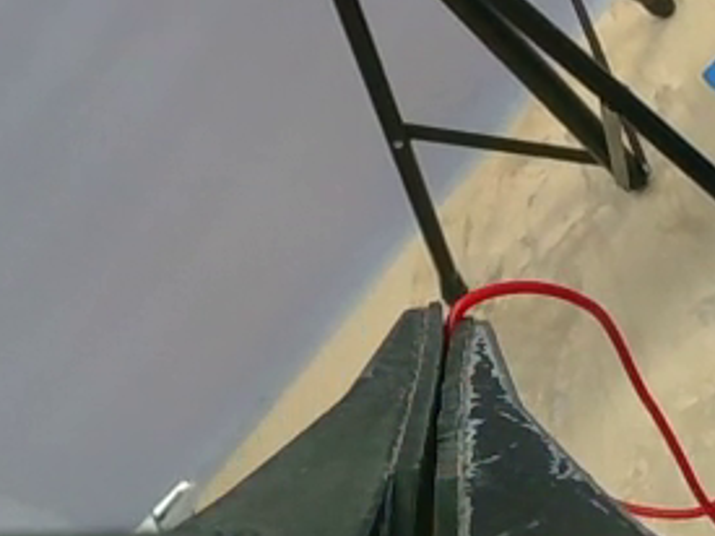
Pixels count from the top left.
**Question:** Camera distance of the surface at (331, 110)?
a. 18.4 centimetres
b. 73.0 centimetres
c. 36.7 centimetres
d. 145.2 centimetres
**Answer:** b

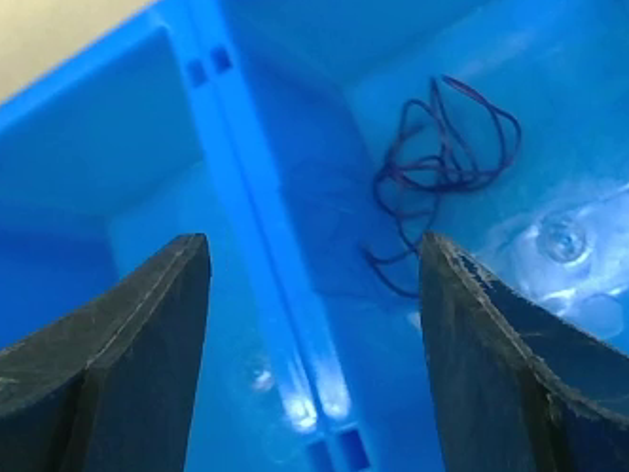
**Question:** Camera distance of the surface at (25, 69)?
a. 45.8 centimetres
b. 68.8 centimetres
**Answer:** a

